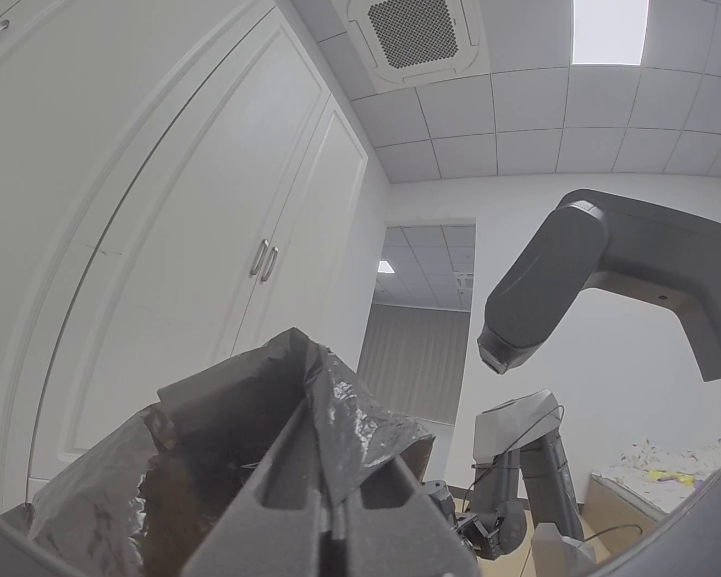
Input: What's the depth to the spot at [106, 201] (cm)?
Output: 36.6 cm
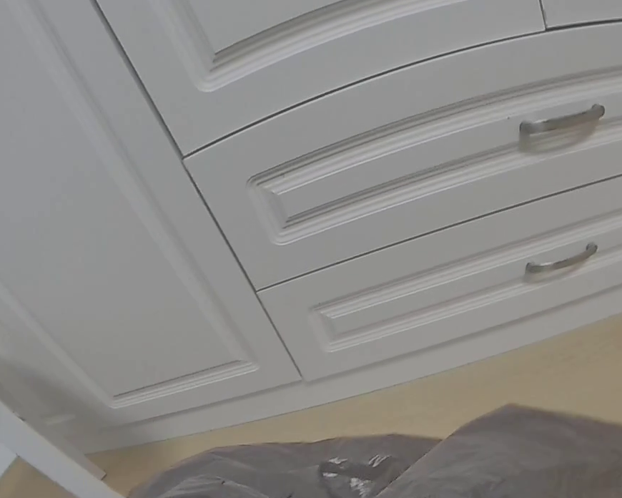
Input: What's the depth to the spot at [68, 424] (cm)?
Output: 59.0 cm
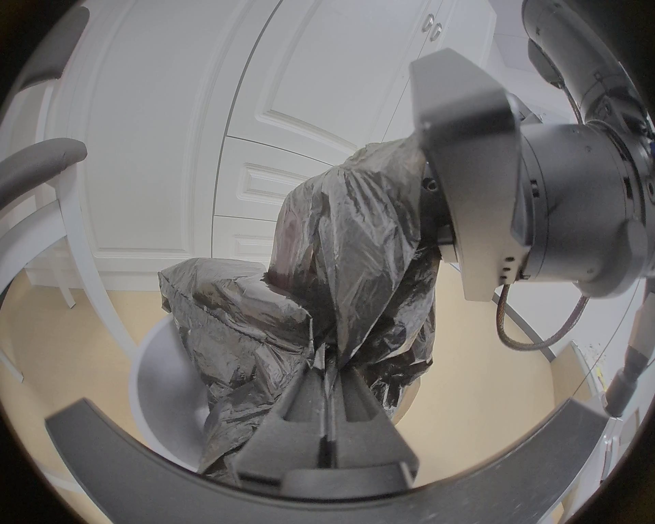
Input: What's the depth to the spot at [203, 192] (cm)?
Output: 33.2 cm
